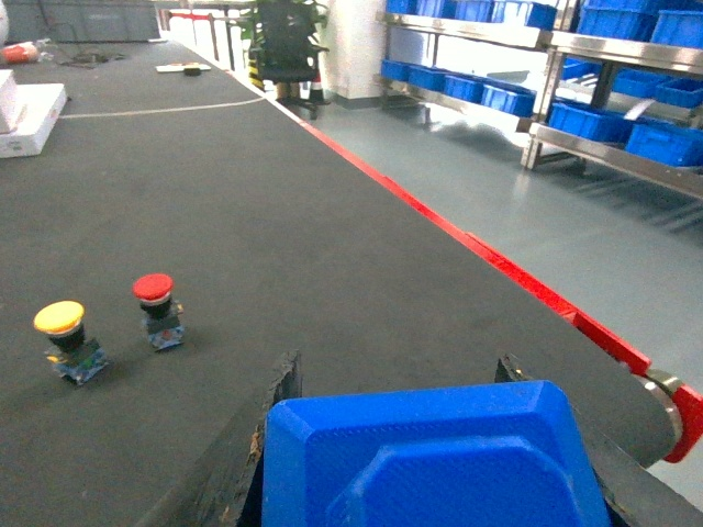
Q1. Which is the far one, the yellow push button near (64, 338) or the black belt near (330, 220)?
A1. black belt

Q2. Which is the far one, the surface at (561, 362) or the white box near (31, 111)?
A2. white box near (31, 111)

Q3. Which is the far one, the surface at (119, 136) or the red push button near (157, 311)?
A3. surface at (119, 136)

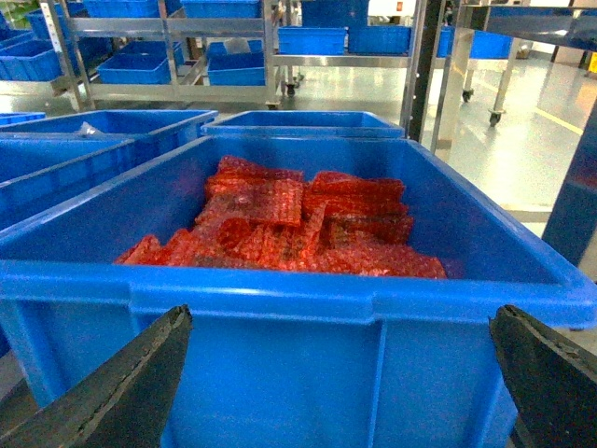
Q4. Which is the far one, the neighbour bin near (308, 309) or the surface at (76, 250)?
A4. surface at (76, 250)

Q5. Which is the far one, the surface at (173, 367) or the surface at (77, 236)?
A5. surface at (77, 236)

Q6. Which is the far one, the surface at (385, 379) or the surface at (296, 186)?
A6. surface at (296, 186)

